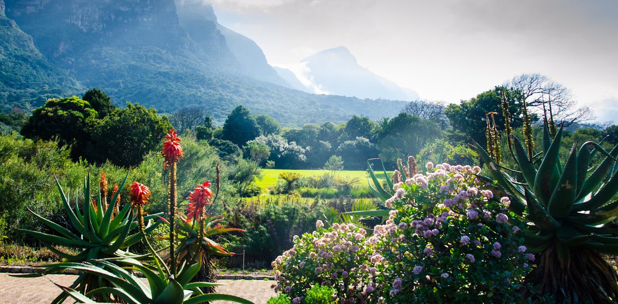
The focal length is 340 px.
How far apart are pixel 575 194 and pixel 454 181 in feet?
3.55

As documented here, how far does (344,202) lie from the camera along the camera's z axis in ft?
48.8

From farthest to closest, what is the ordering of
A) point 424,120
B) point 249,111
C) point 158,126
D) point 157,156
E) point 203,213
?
point 249,111
point 424,120
point 158,126
point 157,156
point 203,213

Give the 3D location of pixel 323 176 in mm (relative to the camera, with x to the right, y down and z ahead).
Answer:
(1094, 1893, 26000)

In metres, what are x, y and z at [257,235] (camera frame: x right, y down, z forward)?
(-1.49, 2.42, 9.92)

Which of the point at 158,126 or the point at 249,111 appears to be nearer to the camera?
the point at 158,126

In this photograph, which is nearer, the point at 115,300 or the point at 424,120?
the point at 115,300

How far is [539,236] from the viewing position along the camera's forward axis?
3312 millimetres

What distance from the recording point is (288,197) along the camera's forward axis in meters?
13.1

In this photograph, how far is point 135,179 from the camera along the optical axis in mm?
13086

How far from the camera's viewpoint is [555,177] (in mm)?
3525

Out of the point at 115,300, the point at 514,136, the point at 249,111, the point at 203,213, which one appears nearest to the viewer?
the point at 203,213

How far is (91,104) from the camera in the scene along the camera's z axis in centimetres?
3123

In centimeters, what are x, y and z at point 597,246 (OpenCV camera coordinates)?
(262, 86, 310)

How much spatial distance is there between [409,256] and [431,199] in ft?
2.08

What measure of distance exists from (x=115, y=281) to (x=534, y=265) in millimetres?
4427

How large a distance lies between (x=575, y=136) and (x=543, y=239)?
34.8 metres

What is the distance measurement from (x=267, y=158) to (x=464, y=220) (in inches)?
1589

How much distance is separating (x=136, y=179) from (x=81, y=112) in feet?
66.6

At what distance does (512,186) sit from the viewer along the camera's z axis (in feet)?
12.5

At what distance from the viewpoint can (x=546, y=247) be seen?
336cm

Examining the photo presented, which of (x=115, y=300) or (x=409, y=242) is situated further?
(x=115, y=300)

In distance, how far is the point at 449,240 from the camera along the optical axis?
3258 mm
